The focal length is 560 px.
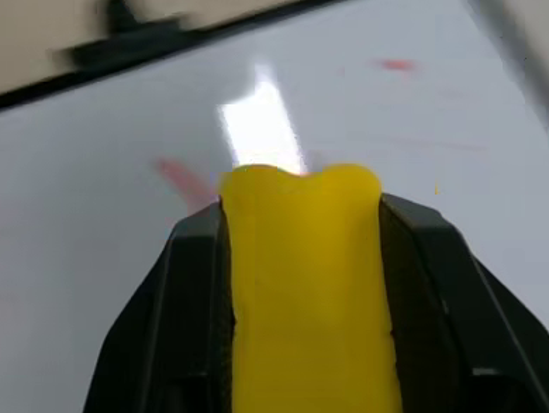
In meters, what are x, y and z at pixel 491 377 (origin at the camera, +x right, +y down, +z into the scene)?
(0.024, 0.019, 0.063)

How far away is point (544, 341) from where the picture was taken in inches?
2.70

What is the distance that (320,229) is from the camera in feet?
0.309

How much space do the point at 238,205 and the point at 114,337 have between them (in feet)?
0.116

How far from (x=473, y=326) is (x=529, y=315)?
1.0cm

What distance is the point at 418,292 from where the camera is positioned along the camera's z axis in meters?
0.074

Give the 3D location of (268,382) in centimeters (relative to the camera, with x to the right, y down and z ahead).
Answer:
(-0.1, 2.5, 8.0)

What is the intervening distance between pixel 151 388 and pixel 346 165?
6.0cm

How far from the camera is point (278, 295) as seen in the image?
0.088 meters

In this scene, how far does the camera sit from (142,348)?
0.065 metres

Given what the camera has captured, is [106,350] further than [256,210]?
No

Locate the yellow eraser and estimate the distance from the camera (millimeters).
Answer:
[303,341], 84 millimeters

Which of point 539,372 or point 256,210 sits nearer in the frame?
point 539,372

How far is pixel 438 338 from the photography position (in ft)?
0.221

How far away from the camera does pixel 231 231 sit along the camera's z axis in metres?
0.094

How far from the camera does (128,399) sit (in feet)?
0.200
